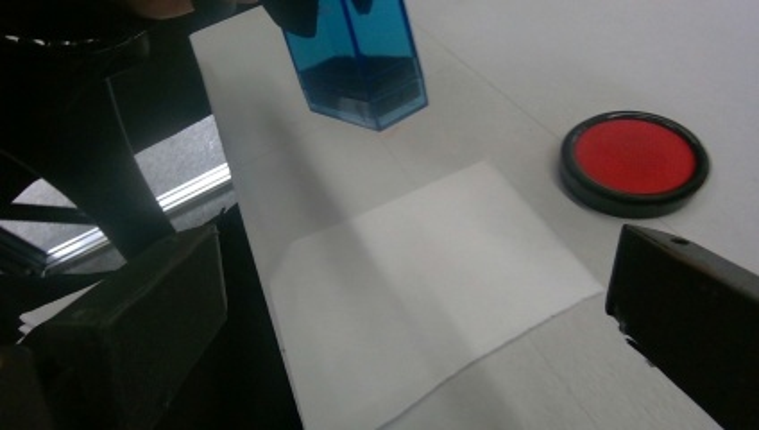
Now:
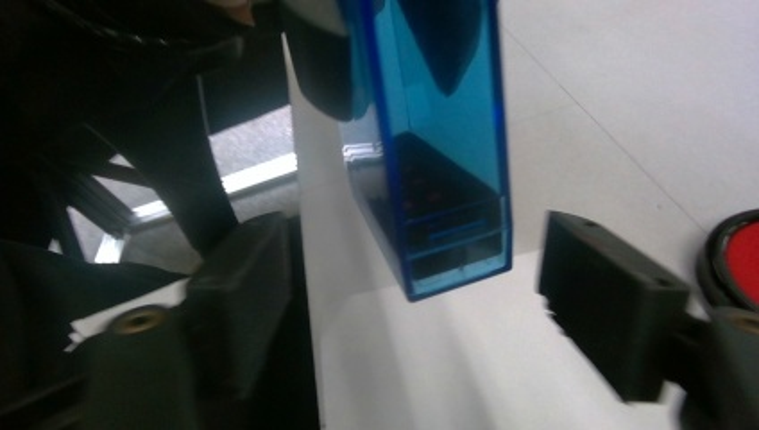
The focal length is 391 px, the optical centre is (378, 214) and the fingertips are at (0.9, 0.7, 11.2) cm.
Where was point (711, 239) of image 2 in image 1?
[564, 143]
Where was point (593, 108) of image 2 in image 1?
[474, 63]
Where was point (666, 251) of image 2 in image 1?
[537, 160]
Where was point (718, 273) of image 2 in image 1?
[571, 165]
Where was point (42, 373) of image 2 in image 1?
out of view
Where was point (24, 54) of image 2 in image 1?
out of view
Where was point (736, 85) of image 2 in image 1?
[577, 33]
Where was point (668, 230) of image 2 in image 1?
[538, 145]
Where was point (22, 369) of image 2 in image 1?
out of view
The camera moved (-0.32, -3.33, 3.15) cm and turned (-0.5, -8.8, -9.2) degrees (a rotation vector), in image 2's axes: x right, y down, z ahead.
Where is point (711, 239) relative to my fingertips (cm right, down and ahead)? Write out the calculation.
In image 1: (564, 143)
Lens distortion: small
Without the rotation = (564, 143) rotated by (0.5, 8.8, 9.2) degrees = (655, 171)
Disparity in y = 171 - 239 = -68 px
Pixels from centre = 171 - 214 = -43 px
Depth = (focal length * move down - pixels from centre * move ahead) / disparity = (391 * (-3.33) - (-43) * 3.15) / (-68) = (-1302.03 - (-135.45)) / (-68) = -1166.58 / (-68) = 17.2 cm
Right of the camera = (x - centre x) * depth / focal length = (711 - 378) * 17.2 / 391 = 14.6 cm
Down from the camera = (y - centre y) * depth / focal length = (239 - 214) * 17.2 / 391 = 1.1 cm
From the fingertips = (right, down, depth) - fingertips = (14.6, 1.1, 17.2) - (0.9, 0.7, 11.2) = (13.7, 0.4, 6.0) cm
Between the fingers? no
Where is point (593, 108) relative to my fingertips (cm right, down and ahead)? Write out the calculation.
In image 1: (474, 63)
Lens distortion: small
Without the rotation = (474, 63) rotated by (0.5, 8.8, 9.2) degrees = (566, 74)
Disparity in y = 74 - 108 = -34 px
Pixels from centre = 74 - 214 = -140 px
Depth = (focal length * move down - pixels from centre * move ahead) / disparity = (391 * (-3.33) - (-140) * 3.15) / (-34) = (-1302.03 - (-441)) / (-34) = -861.03 / (-34) = 25.3 cm
Right of the camera = (x - centre x) * depth / focal length = (593 - 378) * 25.3 / 391 = 13.9 cm
Down from the camera = (y - centre y) * depth / focal length = (108 - 214) * 25.3 / 391 = -6.9 cm
From the fingertips = (right, down, depth) - fingertips = (13.9, -6.9, 25.3) - (0.9, 0.7, 11.2) = (13.0, -7.6, 14.1) cm
Between the fingers? no
